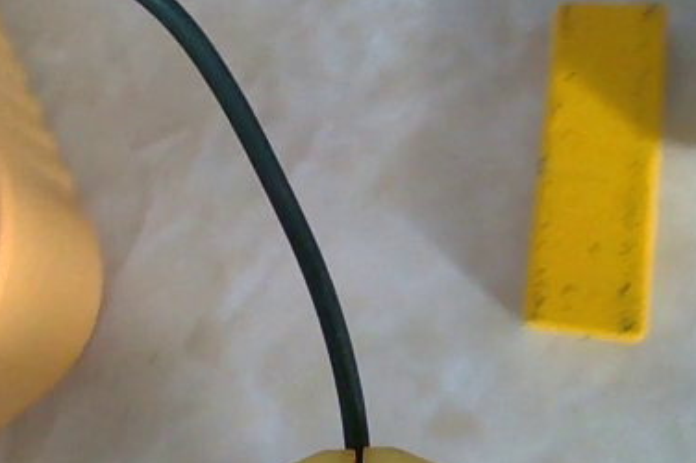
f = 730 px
On screen, is the orange plastic tray at x=19, y=250 positioned down or up compared with the yellow block at x=602, y=130?

Down.

Which way must the orange plastic tray at x=19, y=250 move to reach the yellow block at x=602, y=130, left or right?

Right.

Does the yellow block at x=602, y=130 come in narrower than 6 cm?

Yes.

